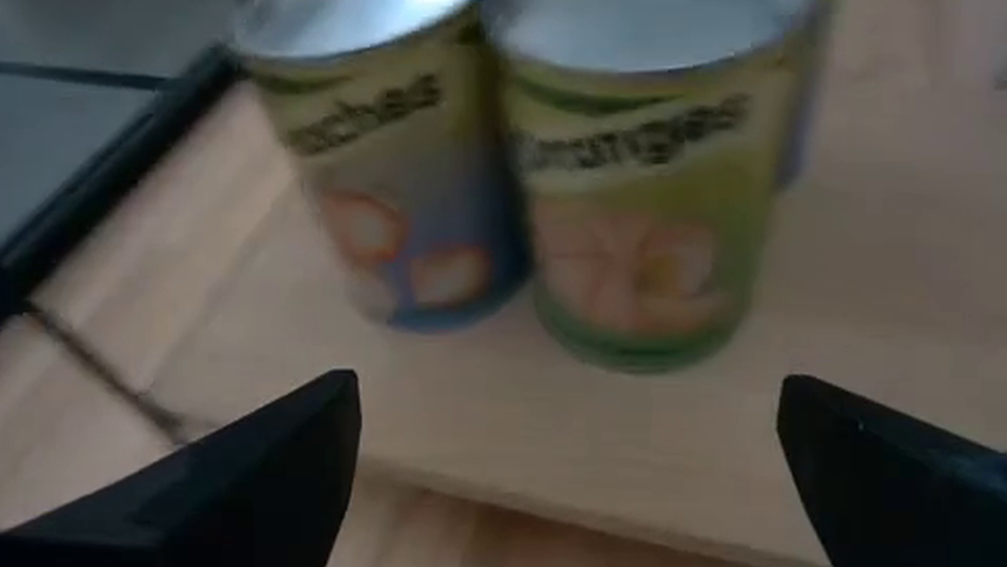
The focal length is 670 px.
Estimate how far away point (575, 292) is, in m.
0.19
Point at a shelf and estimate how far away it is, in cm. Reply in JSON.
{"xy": [933, 332], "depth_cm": 19.7}
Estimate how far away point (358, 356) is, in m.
0.22
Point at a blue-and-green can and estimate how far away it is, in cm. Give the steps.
Location: (385, 131)
Endpoints: (282, 141), (495, 114)
Span in pixels = √((495 − 282)² + (141 − 114)²) = 215 px
True span ≈ 5.5 cm
Depth = focal length × true span / span in pixels = 670 × 5.5 / 215 = 17.1 cm
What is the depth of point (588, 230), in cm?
16.3
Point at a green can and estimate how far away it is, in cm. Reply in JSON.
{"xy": [654, 145], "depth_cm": 13.9}
